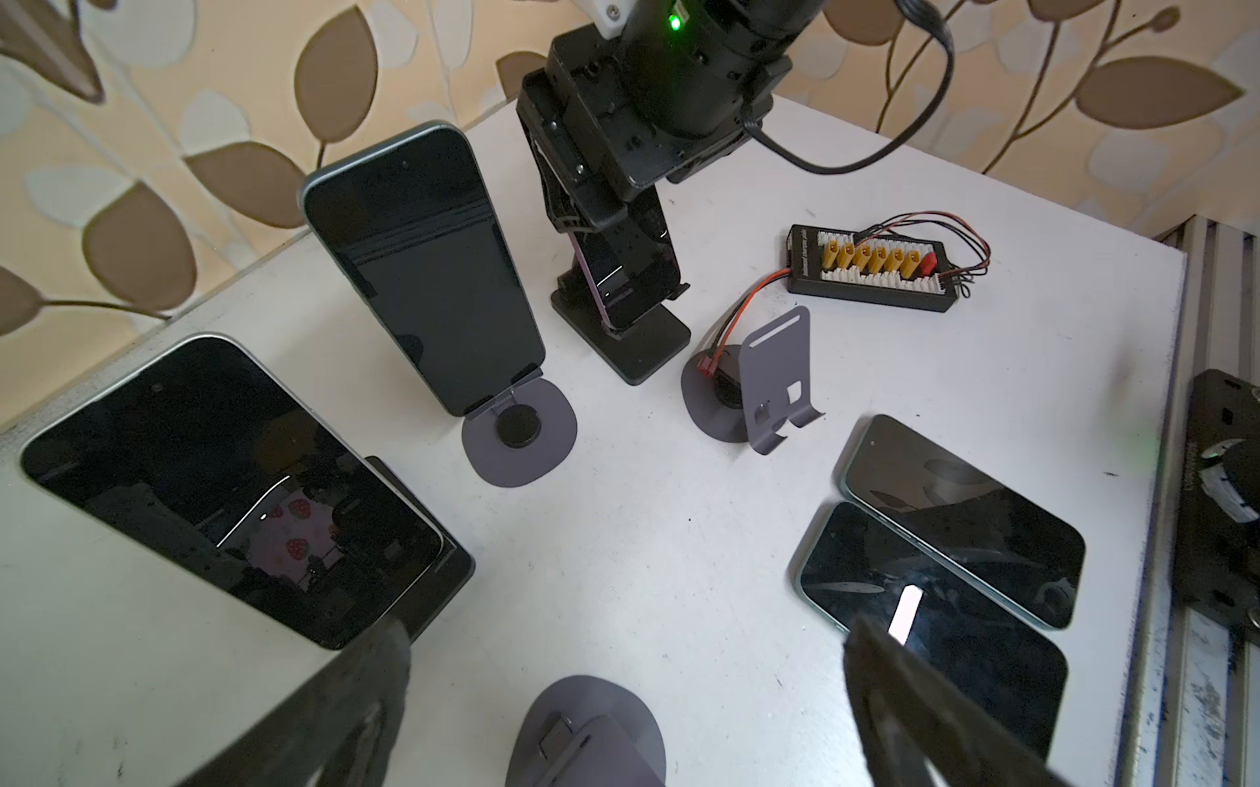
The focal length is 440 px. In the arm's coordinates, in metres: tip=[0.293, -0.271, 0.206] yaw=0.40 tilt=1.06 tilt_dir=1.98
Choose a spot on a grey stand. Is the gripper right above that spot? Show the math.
Grey stand: at (586, 736)
Spot straight below the gripper: (628, 686)
Gap right in the image ~ -0.015 m
Gap up in the image ~ -0.018 m
Image right, in the arm's axes = (cos(yaw), sin(yaw)) = (cos(0.40), sin(0.40)) = (0.921, 0.389)
Image up, in the arm's axes = (-sin(yaw), cos(yaw)) = (-0.389, 0.921)
Move = gap right * image right + gap up * image up = -0.015 * (0.921, 0.389) + (-0.018) * (-0.389, 0.921) = (-0.007, -0.022) m
Target = tip + move = (0.293, -0.271) + (-0.007, -0.022) = (0.286, -0.293) m
Length of the move = sqrt((-0.007)**2 + (-0.022)**2) = 0.023 m
Lined up (within 0.02 m)? 0.023 >= 0.02, so no
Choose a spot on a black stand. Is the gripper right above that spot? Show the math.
Black stand: at (648, 351)
Spot straight below the gripper: (628, 686)
Gap right in the image ~ 0.018 m
Gap up in the image ~ 0.216 m
Image right, in the arm's axes = (cos(yaw), sin(yaw)) = (cos(0.40), sin(0.40)) = (0.921, 0.389)
Image up, in the arm's axes = (-sin(yaw), cos(yaw)) = (-0.389, 0.921)
Move = gap right * image right + gap up * image up = 0.018 * (0.921, 0.389) + 0.216 * (-0.389, 0.921) = (-0.067, 0.206) m
Target = tip + move = (0.293, -0.271) + (-0.067, 0.206) = (0.226, -0.065) m
Length of the move = sqrt((-0.067)**2 + 0.206**2) = 0.217 m
Lined up (within 0.02 m)? 0.217 >= 0.02, so no
